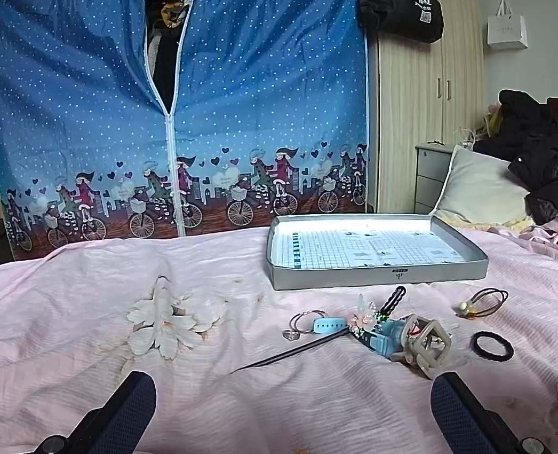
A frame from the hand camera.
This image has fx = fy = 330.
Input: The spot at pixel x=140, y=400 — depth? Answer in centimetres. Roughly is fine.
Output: 9cm
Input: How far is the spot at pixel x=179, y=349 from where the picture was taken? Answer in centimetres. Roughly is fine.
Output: 33cm
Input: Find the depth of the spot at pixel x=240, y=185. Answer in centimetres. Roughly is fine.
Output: 119cm
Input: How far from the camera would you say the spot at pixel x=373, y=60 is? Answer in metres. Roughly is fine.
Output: 1.26m
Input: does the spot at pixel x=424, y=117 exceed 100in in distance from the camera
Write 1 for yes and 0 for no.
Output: 0
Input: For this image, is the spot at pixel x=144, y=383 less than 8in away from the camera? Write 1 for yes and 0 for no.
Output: 1
